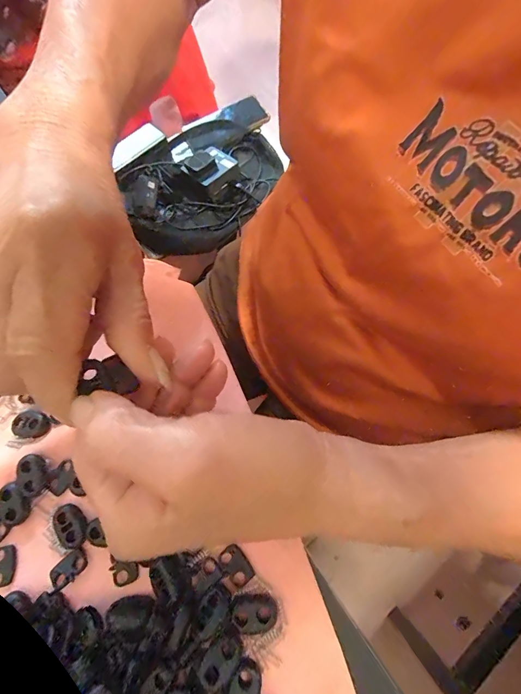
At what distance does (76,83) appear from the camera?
16.7 cm

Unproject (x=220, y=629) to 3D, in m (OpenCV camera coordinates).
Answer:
(-0.018, 0.128, 0.159)

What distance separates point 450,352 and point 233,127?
24.40 inches

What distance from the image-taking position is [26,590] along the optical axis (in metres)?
0.173

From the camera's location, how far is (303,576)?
169mm

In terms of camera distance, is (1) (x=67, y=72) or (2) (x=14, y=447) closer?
(1) (x=67, y=72)

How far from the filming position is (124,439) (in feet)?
0.391

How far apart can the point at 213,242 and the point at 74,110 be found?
43.3cm

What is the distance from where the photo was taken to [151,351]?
14.6 cm

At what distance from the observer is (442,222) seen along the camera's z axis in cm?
16.3

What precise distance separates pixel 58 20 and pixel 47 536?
27.0 cm

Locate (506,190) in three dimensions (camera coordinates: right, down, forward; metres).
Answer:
(0.100, -0.064, 0.143)

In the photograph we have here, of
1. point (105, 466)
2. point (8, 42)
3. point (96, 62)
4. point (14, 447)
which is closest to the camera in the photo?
point (105, 466)

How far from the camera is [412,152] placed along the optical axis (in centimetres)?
16.7

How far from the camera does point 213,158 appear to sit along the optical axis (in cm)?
58.5

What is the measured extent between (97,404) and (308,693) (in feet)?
0.501

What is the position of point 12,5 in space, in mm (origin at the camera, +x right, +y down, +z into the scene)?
(-686, -943, 968)

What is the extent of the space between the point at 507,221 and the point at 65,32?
23.3 centimetres

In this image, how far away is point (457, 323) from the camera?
23.2 cm

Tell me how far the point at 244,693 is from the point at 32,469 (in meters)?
0.147

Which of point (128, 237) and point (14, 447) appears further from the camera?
point (14, 447)

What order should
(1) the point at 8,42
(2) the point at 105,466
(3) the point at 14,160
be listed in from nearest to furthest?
1. (2) the point at 105,466
2. (3) the point at 14,160
3. (1) the point at 8,42

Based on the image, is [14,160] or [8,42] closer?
[14,160]
